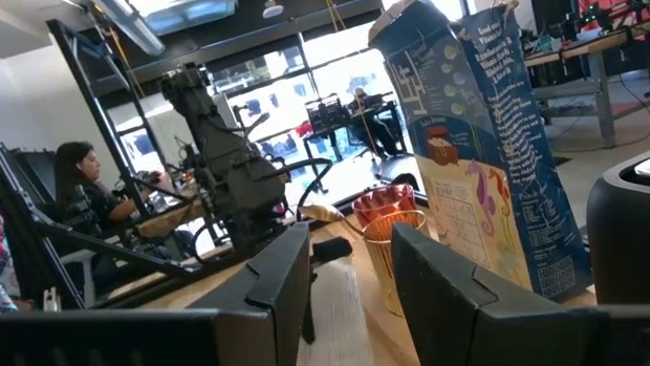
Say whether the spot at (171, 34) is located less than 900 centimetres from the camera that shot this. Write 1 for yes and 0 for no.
1

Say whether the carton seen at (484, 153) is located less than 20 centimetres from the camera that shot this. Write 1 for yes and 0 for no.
0

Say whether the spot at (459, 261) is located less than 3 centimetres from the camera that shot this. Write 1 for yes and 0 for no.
0

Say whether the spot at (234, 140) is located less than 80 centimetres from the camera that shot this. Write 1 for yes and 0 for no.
1

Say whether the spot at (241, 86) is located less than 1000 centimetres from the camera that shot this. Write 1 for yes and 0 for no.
1

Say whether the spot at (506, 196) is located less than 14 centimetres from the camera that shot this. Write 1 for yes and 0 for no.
0

